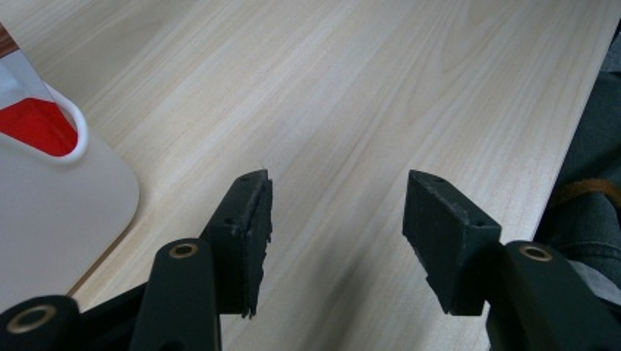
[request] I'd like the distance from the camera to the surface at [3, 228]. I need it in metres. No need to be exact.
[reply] 0.09 metres from the camera.
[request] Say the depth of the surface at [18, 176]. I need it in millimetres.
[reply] The depth is 84 millimetres.
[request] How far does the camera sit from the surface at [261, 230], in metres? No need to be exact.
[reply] 0.09 metres or so.
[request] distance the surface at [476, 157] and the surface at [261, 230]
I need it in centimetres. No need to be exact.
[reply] Somewhere around 11 centimetres.
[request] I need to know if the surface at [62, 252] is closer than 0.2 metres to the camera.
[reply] Yes
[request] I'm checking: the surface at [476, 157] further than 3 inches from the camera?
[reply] Yes
